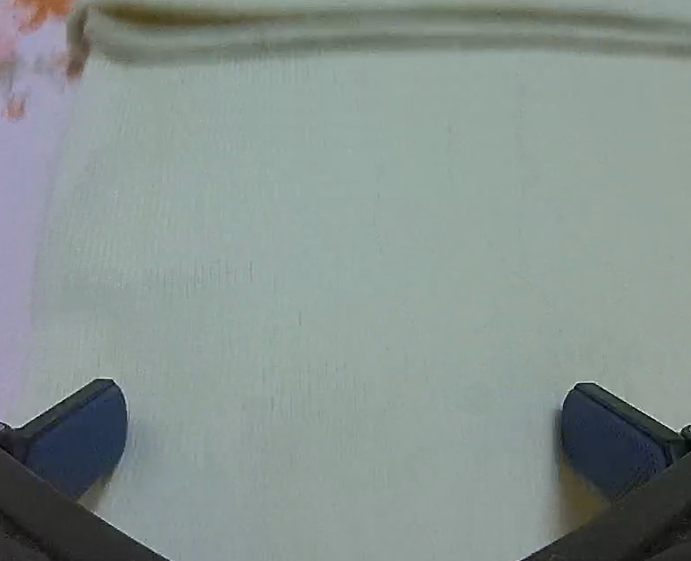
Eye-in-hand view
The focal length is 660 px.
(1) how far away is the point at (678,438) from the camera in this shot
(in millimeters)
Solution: I'd say 99 mm.
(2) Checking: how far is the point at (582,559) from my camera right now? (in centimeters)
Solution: That's 6.8 cm.
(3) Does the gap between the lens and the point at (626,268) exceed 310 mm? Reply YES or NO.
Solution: NO
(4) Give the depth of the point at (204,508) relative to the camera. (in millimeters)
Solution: The camera is 138 mm from the point at (204,508).
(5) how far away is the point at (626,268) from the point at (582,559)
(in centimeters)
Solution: Just about 12.4 cm.
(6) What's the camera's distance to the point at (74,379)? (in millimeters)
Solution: Close to 155 mm.
